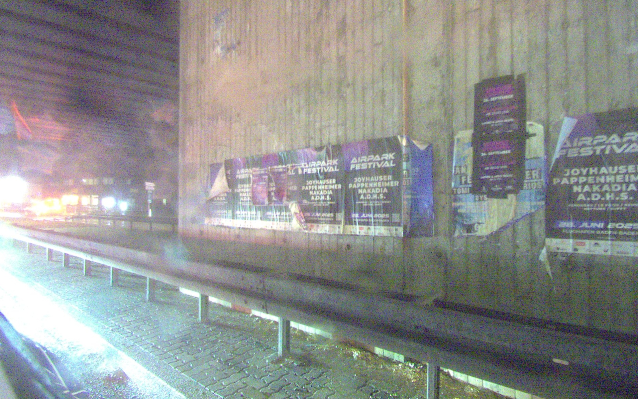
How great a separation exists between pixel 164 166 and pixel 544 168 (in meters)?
4.63

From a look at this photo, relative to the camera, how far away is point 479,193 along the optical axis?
2.39 metres

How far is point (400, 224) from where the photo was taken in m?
2.75

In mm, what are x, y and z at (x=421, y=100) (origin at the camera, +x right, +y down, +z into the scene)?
(884, -780, 2728)

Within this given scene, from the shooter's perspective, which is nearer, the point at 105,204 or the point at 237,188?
the point at 237,188

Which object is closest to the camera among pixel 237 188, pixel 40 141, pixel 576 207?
pixel 576 207

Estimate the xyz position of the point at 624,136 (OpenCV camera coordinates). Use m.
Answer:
(1.80, -0.35, 1.91)

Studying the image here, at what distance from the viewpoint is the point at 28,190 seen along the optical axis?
227 ft

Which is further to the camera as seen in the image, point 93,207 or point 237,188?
point 93,207

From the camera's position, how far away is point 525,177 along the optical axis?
2.22 meters

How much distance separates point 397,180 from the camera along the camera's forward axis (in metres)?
2.80

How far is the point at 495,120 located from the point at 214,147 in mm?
3397

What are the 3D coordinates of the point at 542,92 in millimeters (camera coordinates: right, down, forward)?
(1502, -679, 2184)

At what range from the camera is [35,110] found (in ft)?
42.0

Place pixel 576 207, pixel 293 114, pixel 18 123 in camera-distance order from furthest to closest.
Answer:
1. pixel 18 123
2. pixel 293 114
3. pixel 576 207

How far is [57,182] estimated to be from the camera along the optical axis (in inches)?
2371

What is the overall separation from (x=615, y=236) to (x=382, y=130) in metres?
1.71

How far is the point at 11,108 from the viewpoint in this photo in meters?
12.4

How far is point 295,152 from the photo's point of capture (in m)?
3.42

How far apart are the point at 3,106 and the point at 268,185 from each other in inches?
553

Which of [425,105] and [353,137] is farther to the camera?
[353,137]

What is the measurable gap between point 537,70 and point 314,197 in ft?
6.66

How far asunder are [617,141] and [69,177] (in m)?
72.8
